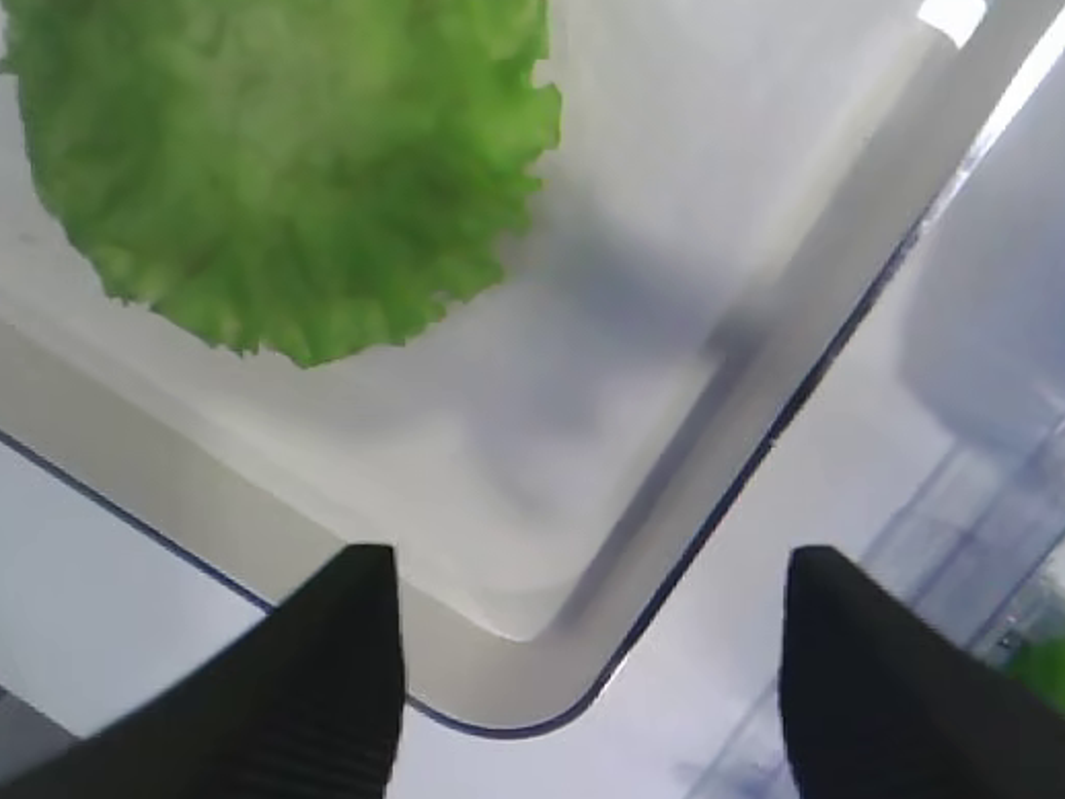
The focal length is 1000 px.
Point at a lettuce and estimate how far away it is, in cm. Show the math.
Position in the image: (290, 128)
Opposite edges: (27, 146), (552, 146)
Size in pixels = 552 − 27 = 525 px
True size ≈ 10.9 cm
Depth = focal length × true size / size in pixels = 1000 × 10.9 / 525 = 20.8 cm
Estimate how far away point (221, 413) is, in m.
0.241
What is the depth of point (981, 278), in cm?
19.8
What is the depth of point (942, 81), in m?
0.188
